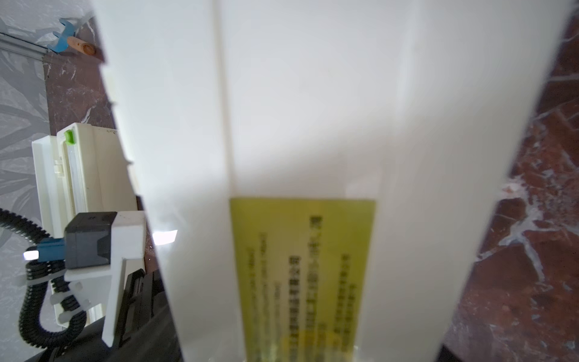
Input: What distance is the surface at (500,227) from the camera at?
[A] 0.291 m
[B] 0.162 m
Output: B
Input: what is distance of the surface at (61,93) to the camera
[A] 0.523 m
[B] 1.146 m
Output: A
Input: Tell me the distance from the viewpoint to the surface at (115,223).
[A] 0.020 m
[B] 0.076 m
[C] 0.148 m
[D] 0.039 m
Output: C
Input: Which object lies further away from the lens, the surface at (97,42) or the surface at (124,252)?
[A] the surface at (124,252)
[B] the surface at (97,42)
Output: B
